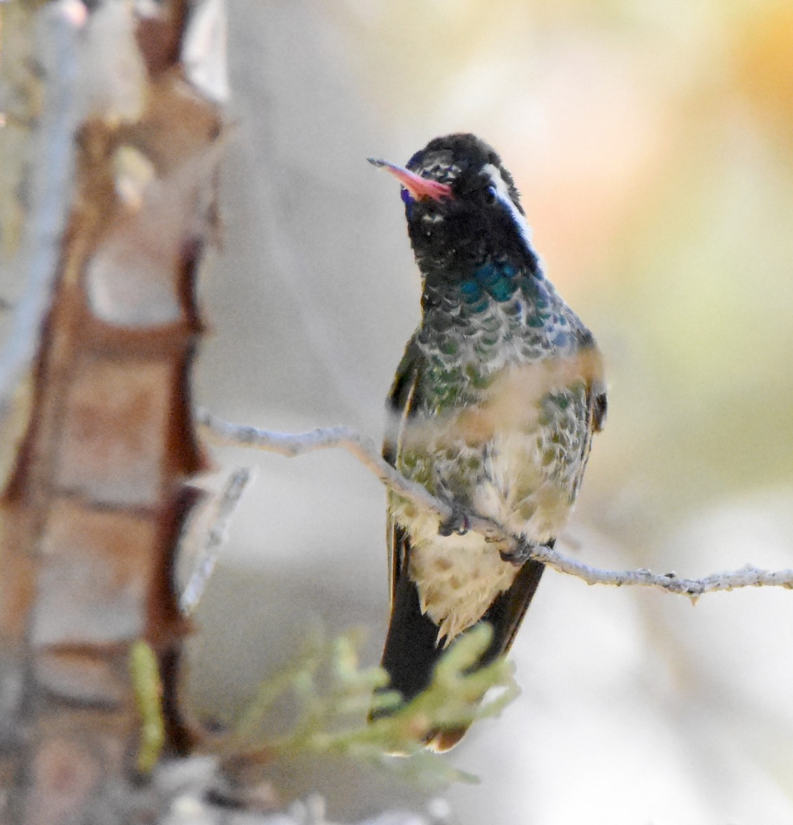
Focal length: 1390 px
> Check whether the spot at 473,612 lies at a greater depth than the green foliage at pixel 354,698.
Yes
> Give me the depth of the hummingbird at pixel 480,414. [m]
0.234
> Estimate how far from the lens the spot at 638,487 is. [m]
0.255
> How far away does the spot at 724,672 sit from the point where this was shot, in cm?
25.9
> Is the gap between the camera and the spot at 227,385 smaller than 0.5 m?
Yes
